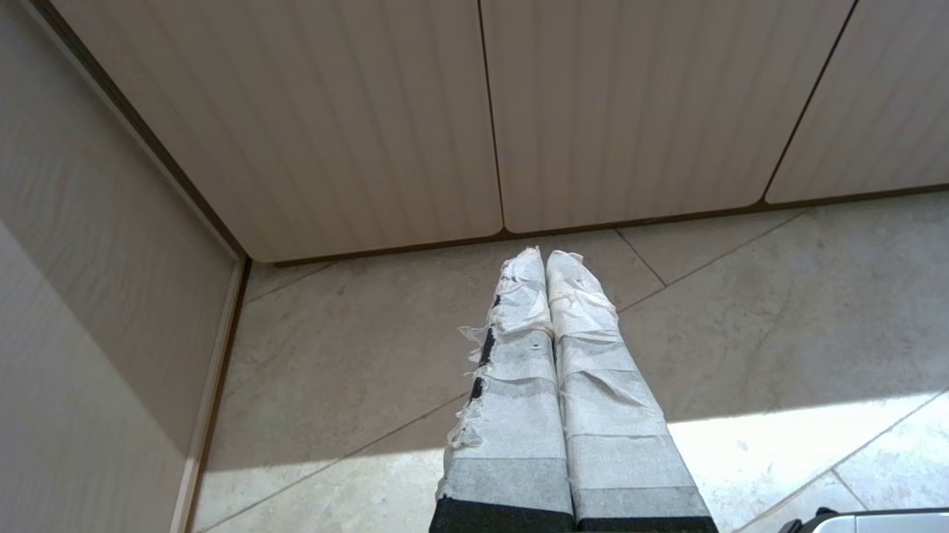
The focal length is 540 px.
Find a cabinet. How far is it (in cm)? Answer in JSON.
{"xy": [631, 108], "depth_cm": 69.4}
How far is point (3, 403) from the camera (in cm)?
47.8
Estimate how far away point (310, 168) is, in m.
0.729
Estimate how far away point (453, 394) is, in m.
0.796
